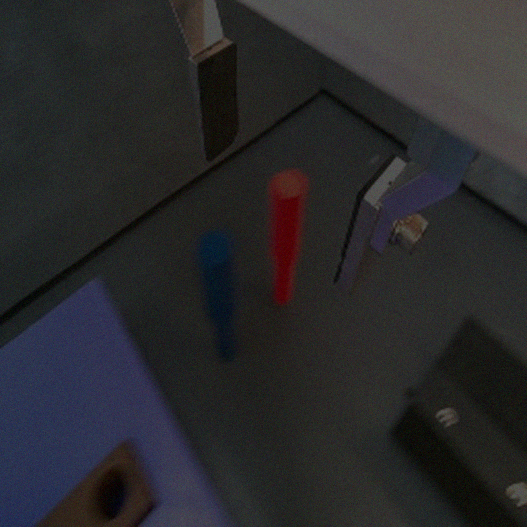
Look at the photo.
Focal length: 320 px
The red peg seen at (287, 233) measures 2 centimetres across.
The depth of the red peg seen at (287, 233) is 23 centimetres.
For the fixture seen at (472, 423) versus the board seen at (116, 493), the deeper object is the fixture.
